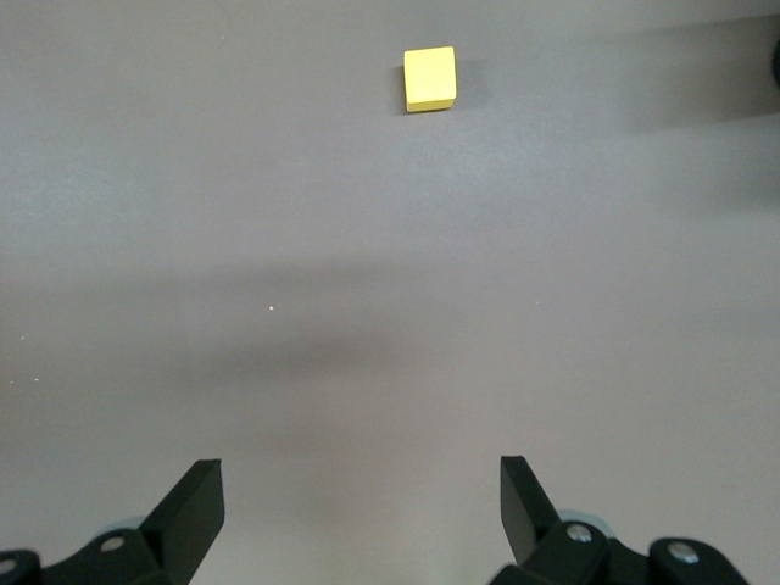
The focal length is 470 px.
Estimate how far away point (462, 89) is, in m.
0.506
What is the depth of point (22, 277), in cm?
56.2
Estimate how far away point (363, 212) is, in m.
0.534
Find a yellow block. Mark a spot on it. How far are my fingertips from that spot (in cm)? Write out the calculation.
Where the fingertips would meet: at (362, 466), depth ≈ 16.4 cm
Yellow block: at (429, 67), depth ≈ 46.2 cm
Forward = object depth - fingertip depth = 46.2 - 16.4 = 29.8 cm
Right of the fingertips ≈ 4.7 cm
Down from the fingertips ≈ -28.3 cm
Straight-line distance = √(forward² + right² + down²) = √(29.8² + 4.7² + (-28.3)²) = 41.4 cm
